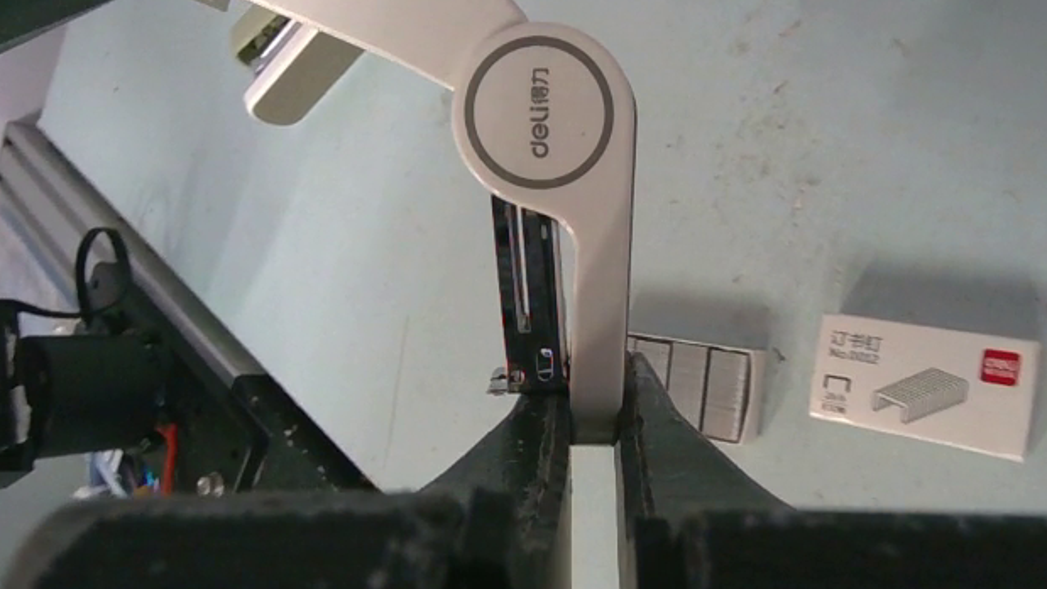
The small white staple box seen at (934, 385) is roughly 0.029 meters across.
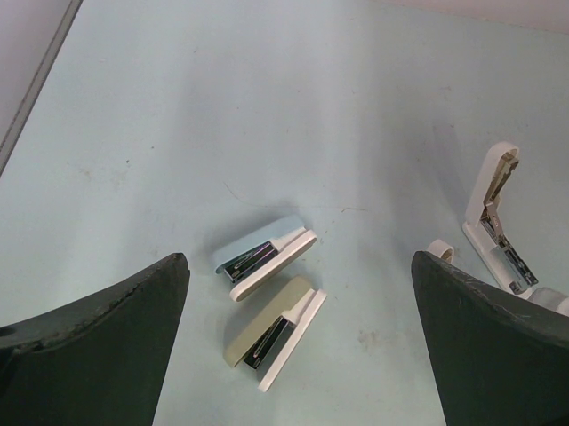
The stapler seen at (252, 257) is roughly 0.046 meters across.
